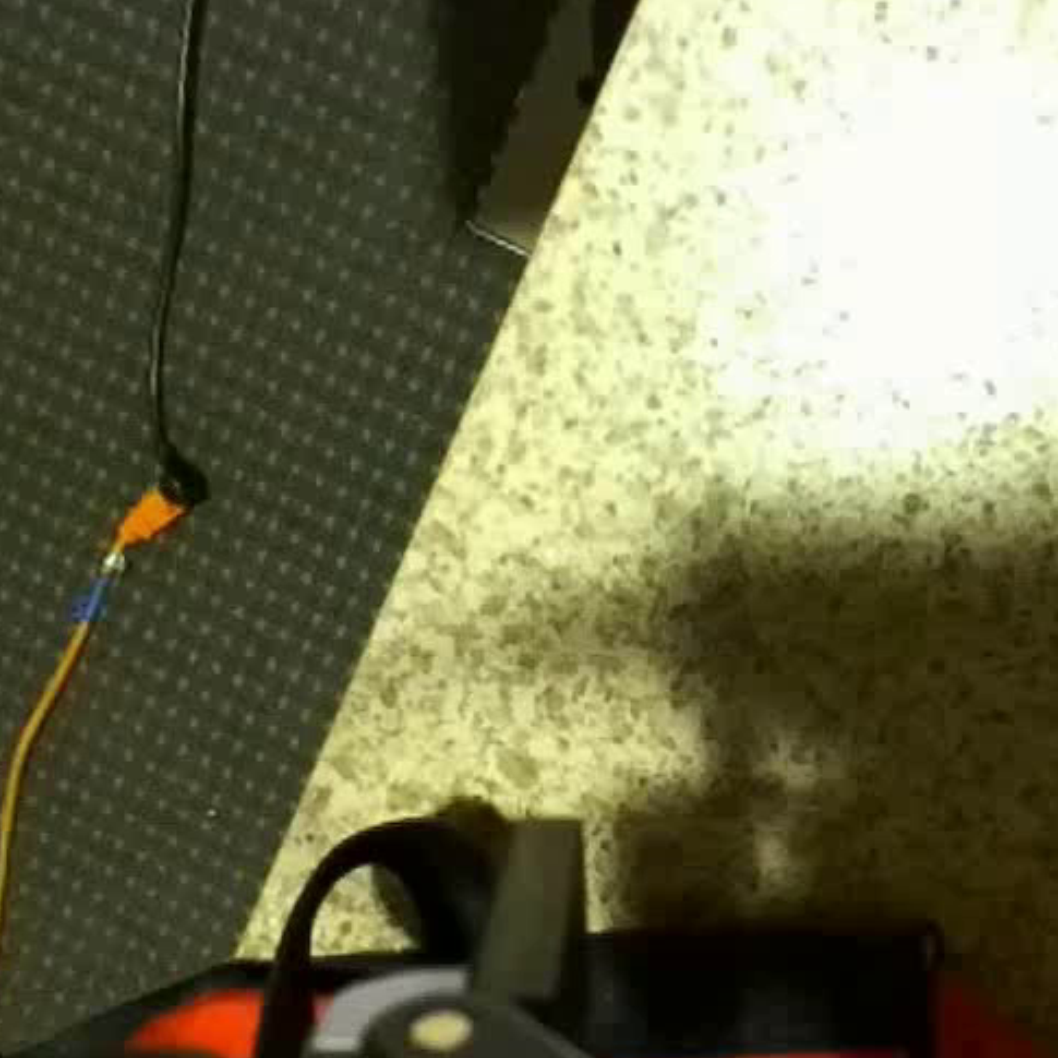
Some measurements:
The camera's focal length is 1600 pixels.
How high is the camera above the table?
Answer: 0.360 meters
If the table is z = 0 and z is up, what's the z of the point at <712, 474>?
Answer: 0.000 meters
